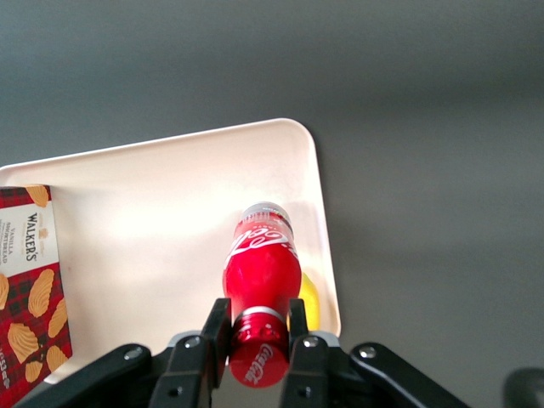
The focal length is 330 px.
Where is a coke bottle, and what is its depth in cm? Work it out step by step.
Location: (262, 272)
Endpoints: (224, 294), (298, 294)
Apparent size = 298 - 224 = 74 px
True size ≈ 3.8 cm
Depth = focal length × true size / apparent size = 330 × 3.8 / 74 = 16.9 cm
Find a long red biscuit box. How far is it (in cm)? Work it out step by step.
Location: (31, 288)
Endpoints: (36, 187), (36, 384)
Apparent size = 384 - 187 = 197 px
True size ≈ 20.4 cm
Depth = focal length × true size / apparent size = 330 × 20.4 / 197 = 34.2 cm
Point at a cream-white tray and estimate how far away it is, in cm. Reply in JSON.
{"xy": [152, 212], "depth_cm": 36.8}
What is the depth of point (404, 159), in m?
0.351
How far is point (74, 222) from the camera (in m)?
0.373
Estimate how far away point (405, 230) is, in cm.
35.9
